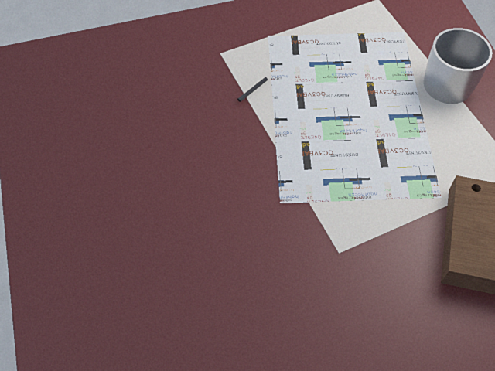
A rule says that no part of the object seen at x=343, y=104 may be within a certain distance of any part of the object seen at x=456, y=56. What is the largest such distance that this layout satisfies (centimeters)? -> 1.1 cm
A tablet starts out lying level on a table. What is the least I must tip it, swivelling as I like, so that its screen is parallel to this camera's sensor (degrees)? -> 31 deg
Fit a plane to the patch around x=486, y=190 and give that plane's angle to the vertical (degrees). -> 90 deg
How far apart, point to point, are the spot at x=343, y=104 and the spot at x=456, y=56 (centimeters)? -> 18.2 cm
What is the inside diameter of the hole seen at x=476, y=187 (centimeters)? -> 1.2 cm
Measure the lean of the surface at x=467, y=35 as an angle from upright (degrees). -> 1 deg
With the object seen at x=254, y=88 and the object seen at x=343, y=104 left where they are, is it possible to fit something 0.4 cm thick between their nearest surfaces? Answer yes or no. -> yes
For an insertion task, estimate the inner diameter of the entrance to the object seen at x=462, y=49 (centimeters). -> 7.3 cm
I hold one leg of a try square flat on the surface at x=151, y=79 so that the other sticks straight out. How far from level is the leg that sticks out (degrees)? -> 90 deg
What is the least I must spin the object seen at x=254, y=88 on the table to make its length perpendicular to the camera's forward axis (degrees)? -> 46 deg
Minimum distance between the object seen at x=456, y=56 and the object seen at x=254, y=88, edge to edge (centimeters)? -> 22.5 cm
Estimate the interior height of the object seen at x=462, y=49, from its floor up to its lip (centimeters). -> 6.5 cm
